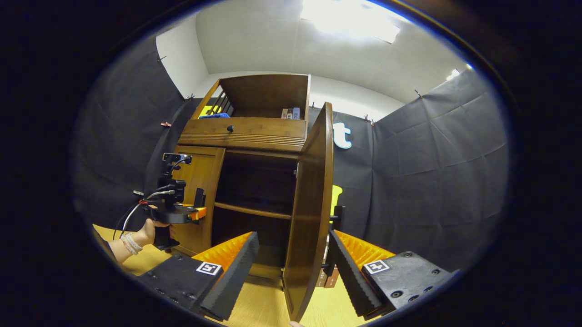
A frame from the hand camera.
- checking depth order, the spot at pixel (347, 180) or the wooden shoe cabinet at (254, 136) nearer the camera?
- The wooden shoe cabinet at (254, 136)
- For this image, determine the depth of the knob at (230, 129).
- 53cm
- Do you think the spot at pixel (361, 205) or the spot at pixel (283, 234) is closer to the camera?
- The spot at pixel (283, 234)
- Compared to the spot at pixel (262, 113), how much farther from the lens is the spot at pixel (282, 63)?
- 67cm
